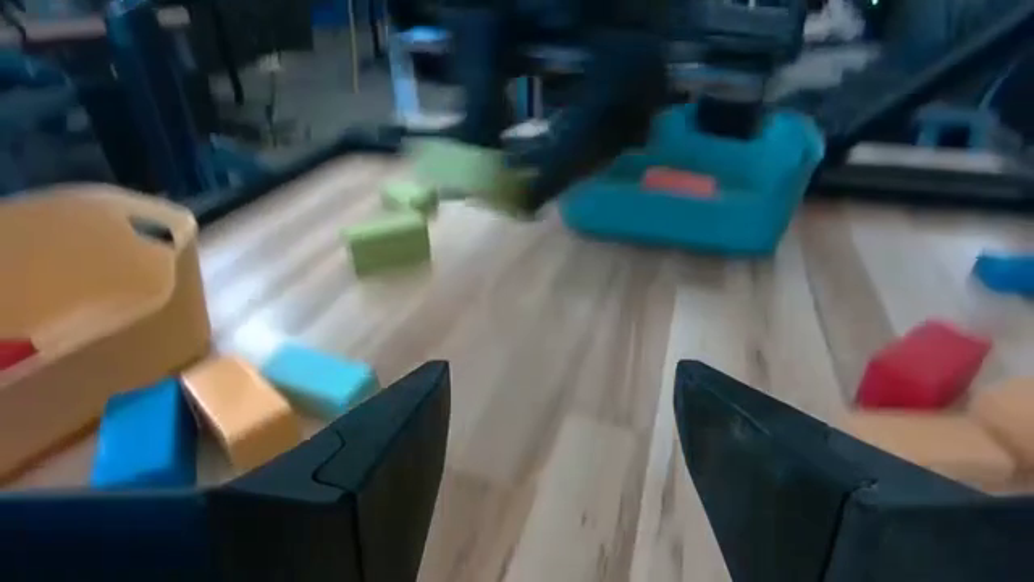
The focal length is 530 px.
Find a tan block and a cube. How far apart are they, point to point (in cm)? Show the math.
Tan block: pixel (246, 411), depth ≈ 23.4 cm
Cube: pixel (921, 372), depth ≈ 24.6 cm
Gap across the image ≈ 31.4 cm
Depth gap = 24.6 - 23.4 = 1.2 cm
Total distance = sqrt(gap across the image^2 + depth gap^2) = sqrt(31.4^2 + 1.2^2) = 31.4 cm
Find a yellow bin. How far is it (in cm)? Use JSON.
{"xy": [102, 290], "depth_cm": 34.8}
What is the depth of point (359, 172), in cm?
58.4
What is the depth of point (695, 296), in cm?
36.0
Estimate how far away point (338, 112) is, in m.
3.861
